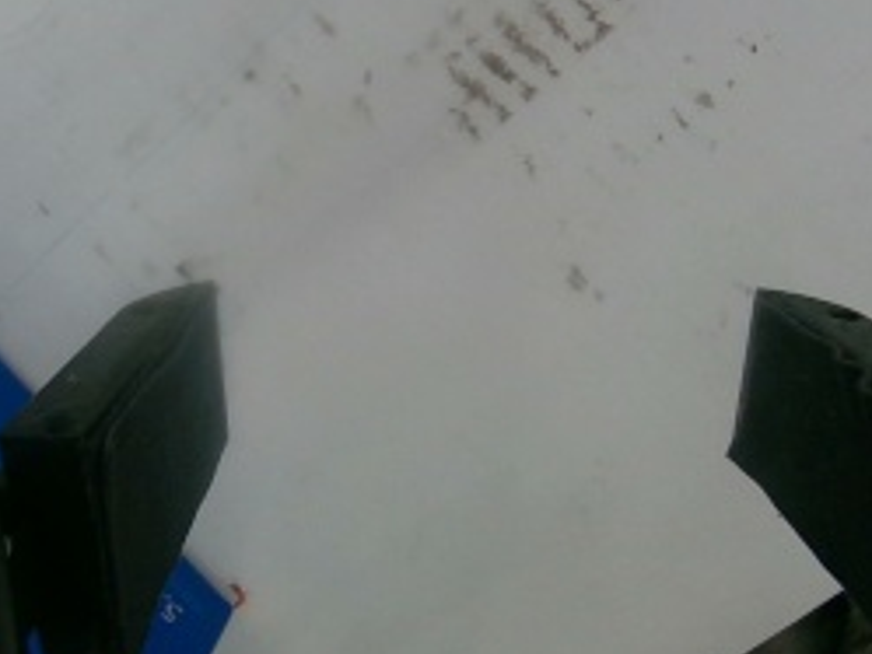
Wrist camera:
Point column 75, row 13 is 0 mm above the tabletop.
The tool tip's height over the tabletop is 163 mm.
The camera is 273 mm above the tabletop.
